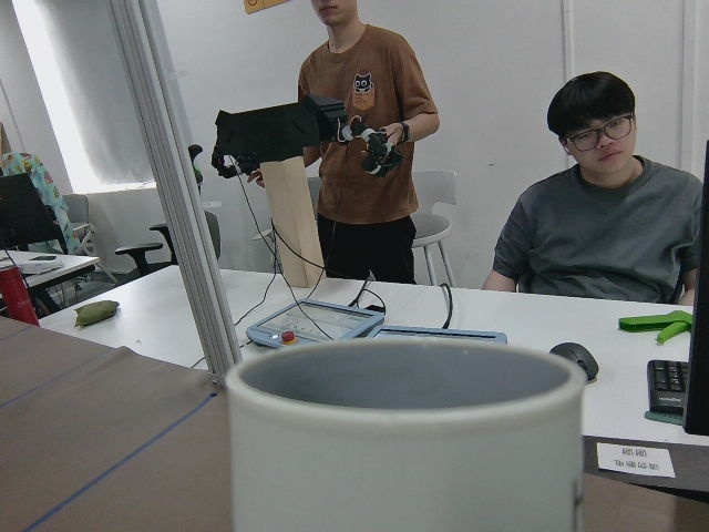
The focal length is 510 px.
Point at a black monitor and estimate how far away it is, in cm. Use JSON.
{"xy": [26, 218], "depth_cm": 229.2}
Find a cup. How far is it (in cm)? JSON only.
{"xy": [414, 435], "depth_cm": 7.9}
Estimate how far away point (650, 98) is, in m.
2.022
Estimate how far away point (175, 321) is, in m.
1.497
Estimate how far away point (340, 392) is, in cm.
14.3
